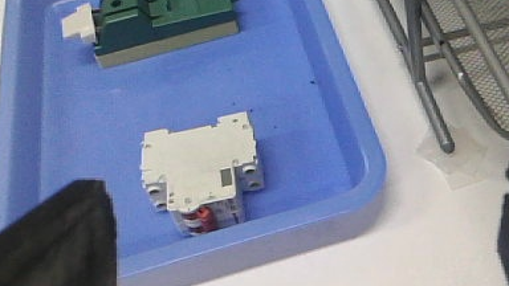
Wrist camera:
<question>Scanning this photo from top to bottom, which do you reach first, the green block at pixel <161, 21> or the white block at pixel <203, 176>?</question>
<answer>the green block</answer>
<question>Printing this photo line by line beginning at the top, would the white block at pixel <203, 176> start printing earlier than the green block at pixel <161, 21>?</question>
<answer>no</answer>
